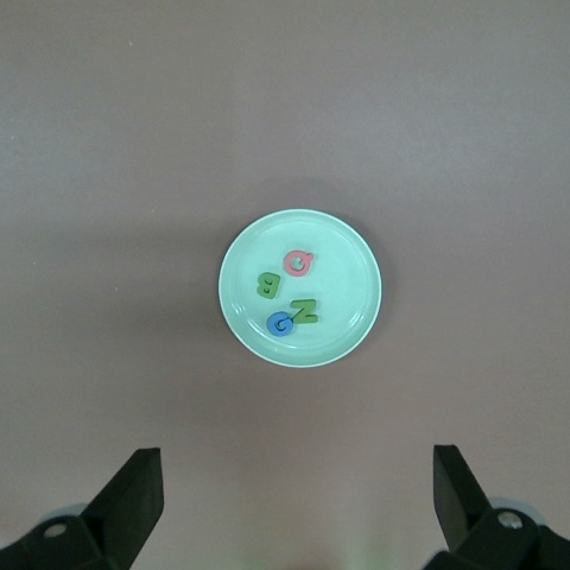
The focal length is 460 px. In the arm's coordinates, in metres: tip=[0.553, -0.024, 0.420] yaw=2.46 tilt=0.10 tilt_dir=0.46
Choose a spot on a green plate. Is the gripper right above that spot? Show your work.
Green plate: at (299, 309)
Spot straight below the gripper: (330, 264)
Error right in the image ≈ -0.038 m
Error up in the image ≈ -0.056 m
Image right, in the arm's axes = (cos(yaw), sin(yaw)) = (cos(2.46), sin(2.46)) = (-0.777, 0.630)
Image up, in the arm's axes = (-sin(yaw), cos(yaw)) = (-0.630, -0.777)
Move = error right × image right + error up × image up = -0.038 × (-0.777, 0.630) + (-0.056) × (-0.630, -0.777) = (0.065, 0.020) m
Goal = tip + move = (0.553, -0.024) + (0.065, 0.020) = (0.618, -0.004) m
Length of the move = √(0.065² + 0.020²) = 0.068 m
Lined up (within 0.02 m)? 0.068 ≥ 0.02, so no
